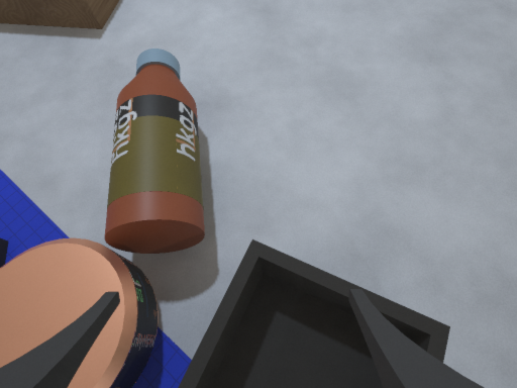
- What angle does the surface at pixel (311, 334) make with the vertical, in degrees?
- About 90°
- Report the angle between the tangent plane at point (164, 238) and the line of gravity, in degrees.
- About 0°
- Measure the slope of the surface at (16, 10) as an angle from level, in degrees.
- About 90°
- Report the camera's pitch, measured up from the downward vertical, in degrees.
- About 27°
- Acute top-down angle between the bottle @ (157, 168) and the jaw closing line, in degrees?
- About 82°
